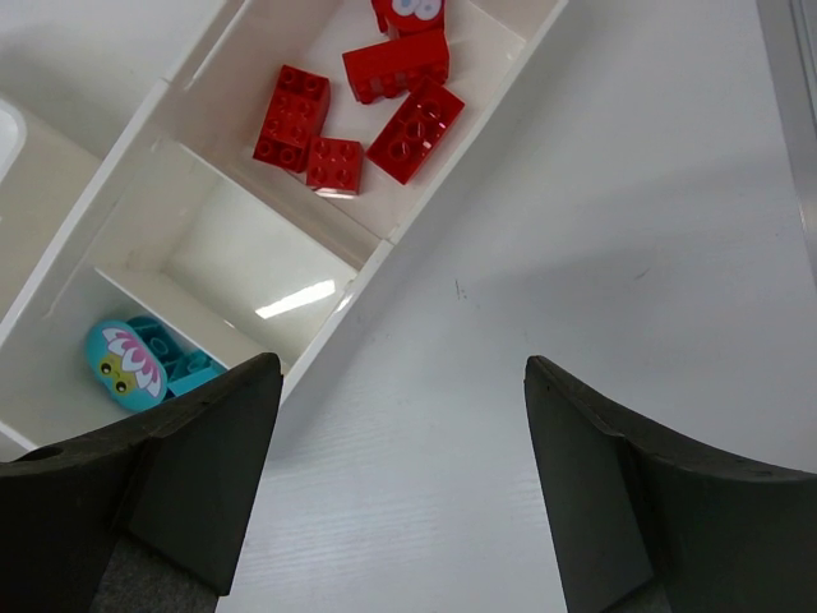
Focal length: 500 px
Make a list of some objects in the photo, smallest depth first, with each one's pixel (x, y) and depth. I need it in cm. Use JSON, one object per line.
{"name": "white plastic container", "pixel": [44, 174], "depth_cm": 27.9}
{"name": "red toy block", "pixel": [388, 69], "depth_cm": 29.8}
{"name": "red toy block", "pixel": [429, 111], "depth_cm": 31.2}
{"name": "red toy block", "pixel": [299, 105], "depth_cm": 31.2}
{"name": "red toy block", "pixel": [333, 165], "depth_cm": 31.5}
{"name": "blue toy block", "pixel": [149, 330], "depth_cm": 32.3}
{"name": "white divided tray", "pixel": [179, 224], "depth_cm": 32.5}

